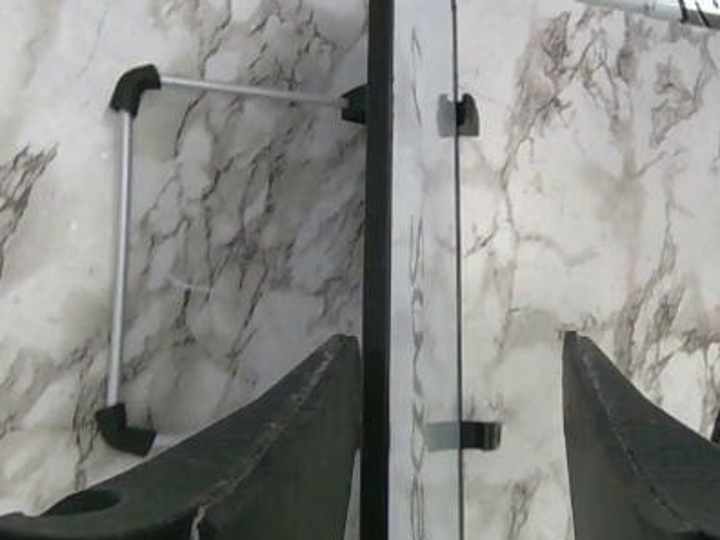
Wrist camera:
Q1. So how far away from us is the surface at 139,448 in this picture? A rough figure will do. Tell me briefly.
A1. The surface at 139,448 lies at roughly 33 cm from the camera.

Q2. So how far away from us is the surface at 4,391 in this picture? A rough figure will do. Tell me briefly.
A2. The surface at 4,391 lies at roughly 31 cm from the camera.

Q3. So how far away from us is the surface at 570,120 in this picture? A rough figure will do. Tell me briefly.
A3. The surface at 570,120 lies at roughly 46 cm from the camera.

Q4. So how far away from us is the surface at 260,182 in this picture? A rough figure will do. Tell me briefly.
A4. The surface at 260,182 lies at roughly 37 cm from the camera.

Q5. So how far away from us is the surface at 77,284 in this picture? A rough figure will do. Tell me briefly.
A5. The surface at 77,284 lies at roughly 33 cm from the camera.

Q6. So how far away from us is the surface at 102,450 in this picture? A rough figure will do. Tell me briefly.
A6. The surface at 102,450 lies at roughly 32 cm from the camera.

